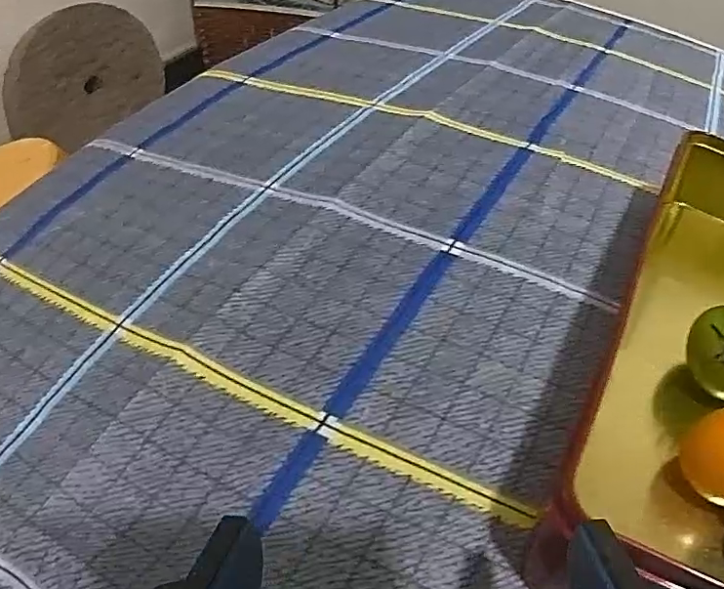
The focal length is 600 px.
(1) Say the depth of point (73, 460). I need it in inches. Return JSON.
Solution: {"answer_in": 7.7}
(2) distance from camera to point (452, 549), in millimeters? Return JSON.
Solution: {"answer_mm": 171}
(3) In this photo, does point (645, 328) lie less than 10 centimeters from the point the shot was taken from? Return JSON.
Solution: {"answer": false}
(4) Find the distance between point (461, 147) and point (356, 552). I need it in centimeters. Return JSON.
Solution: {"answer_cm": 24.0}
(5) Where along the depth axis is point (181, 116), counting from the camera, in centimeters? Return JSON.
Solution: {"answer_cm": 37.5}
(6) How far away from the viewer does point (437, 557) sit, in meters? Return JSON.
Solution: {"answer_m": 0.169}
